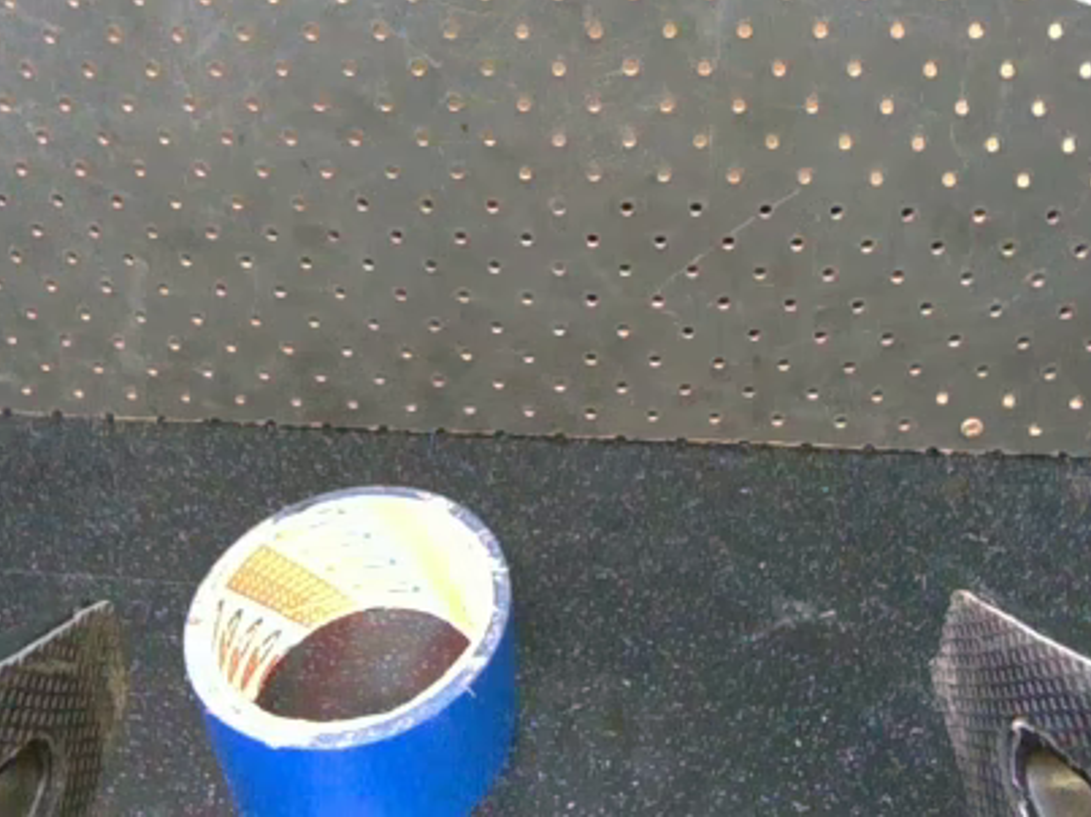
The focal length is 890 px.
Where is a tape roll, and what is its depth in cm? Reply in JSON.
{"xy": [347, 642], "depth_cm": 28.9}
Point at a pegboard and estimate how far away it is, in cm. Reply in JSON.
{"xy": [851, 144], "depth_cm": 31.6}
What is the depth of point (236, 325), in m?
0.378
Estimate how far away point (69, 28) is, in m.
0.332
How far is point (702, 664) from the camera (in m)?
0.279
